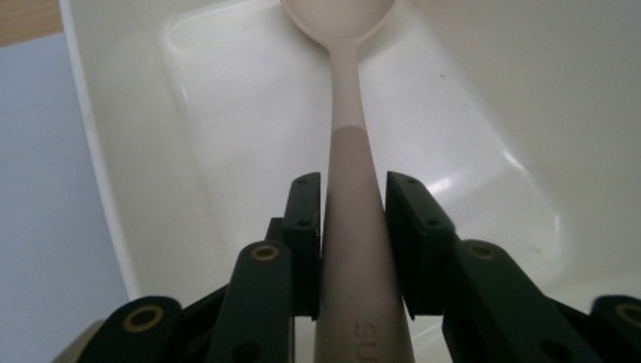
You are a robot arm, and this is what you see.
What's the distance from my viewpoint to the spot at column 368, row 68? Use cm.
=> 22.5 cm
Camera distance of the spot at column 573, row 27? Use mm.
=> 152 mm
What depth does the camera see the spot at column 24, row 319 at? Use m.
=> 0.159 m
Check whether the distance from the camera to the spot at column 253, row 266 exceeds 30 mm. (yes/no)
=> Yes
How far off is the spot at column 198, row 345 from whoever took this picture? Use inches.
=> 2.5 in
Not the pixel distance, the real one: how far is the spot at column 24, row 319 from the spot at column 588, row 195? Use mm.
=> 290 mm
